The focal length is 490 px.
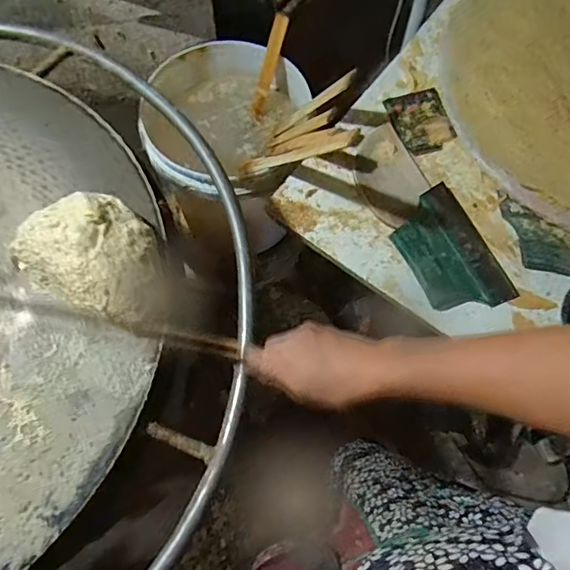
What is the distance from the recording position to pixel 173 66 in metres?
0.840

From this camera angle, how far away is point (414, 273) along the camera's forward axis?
0.687 meters

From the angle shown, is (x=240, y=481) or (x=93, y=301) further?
(x=240, y=481)

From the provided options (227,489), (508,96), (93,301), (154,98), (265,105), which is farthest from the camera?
(227,489)

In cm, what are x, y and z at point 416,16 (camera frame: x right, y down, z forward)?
(30.9, -62.9, 114.5)

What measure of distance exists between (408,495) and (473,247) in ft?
1.236

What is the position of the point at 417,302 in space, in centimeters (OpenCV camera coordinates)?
(18.4, 2.4, 67.9)

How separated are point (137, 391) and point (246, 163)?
1.606 ft

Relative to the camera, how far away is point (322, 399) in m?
0.419

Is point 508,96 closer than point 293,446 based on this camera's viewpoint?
Yes

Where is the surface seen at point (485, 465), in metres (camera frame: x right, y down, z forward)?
(0.510, 0.459, 1.240)

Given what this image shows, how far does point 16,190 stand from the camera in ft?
1.771

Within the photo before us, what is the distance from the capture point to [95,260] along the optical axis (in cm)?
45.7

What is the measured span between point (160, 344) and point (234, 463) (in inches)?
33.91

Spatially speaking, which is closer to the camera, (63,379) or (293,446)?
(63,379)

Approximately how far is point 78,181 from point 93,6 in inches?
18.86

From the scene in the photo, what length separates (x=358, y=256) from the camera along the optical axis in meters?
0.702

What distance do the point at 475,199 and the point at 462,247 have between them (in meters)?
0.095

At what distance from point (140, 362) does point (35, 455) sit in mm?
120

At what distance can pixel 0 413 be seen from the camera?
1.482 feet

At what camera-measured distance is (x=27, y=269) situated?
1.643 feet

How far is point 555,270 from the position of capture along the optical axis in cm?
70.3

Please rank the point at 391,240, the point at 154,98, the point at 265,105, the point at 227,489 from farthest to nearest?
the point at 227,489 → the point at 265,105 → the point at 391,240 → the point at 154,98
